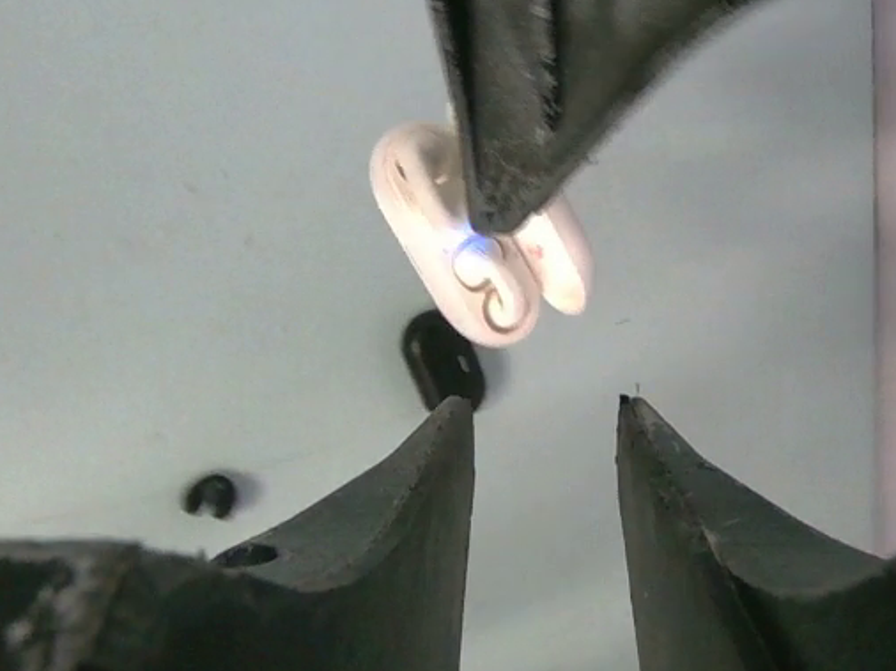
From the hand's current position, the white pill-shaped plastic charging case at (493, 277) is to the left.
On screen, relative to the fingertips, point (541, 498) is lower.
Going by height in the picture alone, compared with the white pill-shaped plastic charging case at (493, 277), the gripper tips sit lower.
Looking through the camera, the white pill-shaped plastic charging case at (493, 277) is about 20.2 cm away.
